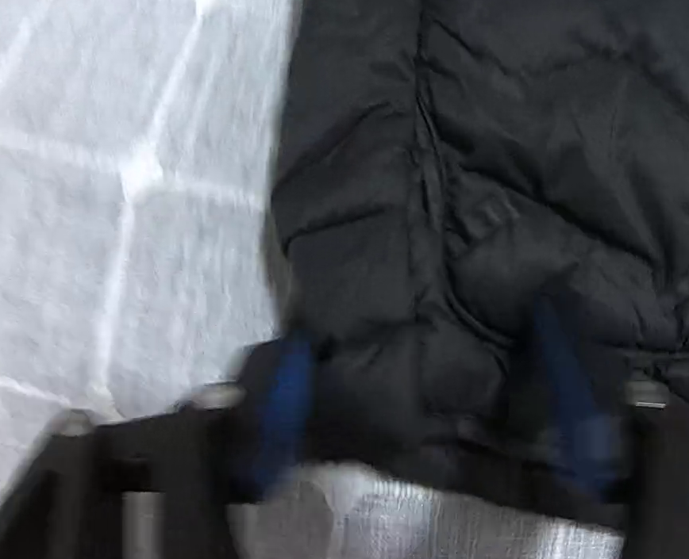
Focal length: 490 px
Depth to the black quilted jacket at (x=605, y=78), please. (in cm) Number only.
12.3
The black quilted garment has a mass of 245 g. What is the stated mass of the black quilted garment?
The stated mass of the black quilted garment is 245 g.
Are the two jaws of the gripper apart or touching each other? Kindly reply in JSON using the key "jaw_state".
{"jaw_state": "apart"}
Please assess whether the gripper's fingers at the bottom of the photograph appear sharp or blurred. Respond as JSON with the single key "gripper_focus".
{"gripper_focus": "blurred"}
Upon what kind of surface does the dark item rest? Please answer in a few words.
A whitish fabric with a lined pattern.
